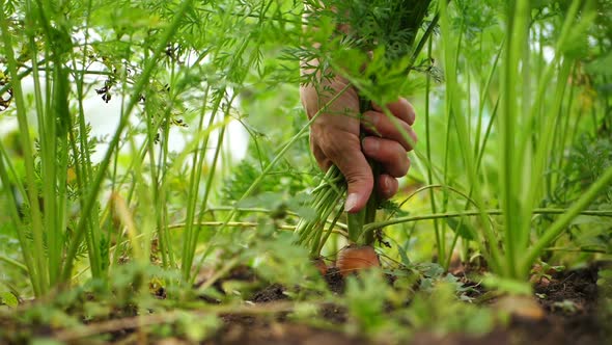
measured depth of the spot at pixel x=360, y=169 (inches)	33.6
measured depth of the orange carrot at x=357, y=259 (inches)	33.4
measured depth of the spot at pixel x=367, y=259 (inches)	33.6
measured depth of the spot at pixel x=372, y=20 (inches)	30.5
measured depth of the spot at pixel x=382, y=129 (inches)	34.5
